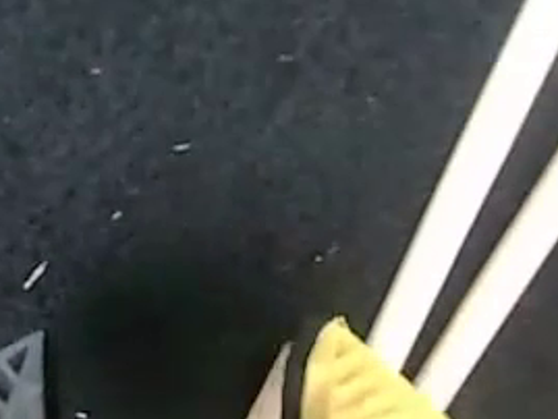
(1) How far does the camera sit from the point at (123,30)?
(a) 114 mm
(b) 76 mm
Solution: (a) 114 mm
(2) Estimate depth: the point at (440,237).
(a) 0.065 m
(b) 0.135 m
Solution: (b) 0.135 m
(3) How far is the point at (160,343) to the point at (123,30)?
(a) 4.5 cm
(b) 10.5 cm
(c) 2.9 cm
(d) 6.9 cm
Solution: (a) 4.5 cm
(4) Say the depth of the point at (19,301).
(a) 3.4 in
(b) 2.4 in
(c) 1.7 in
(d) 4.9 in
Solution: (d) 4.9 in
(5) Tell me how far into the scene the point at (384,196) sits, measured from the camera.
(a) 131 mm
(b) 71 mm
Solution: (a) 131 mm
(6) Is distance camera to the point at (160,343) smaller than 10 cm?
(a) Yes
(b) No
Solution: (b) No
